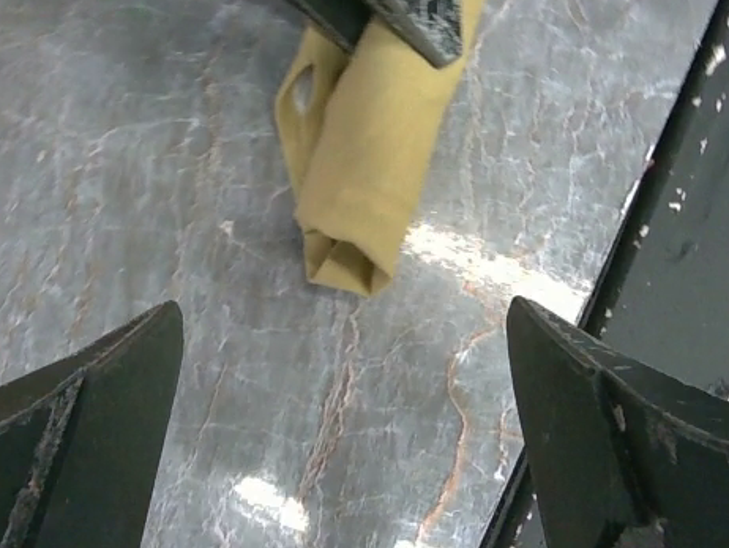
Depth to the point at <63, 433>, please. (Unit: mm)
88 millimetres.

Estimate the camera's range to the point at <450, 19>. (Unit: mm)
186 millimetres.

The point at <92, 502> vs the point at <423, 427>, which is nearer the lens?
The point at <92, 502>.

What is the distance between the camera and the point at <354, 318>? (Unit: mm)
214 millimetres.

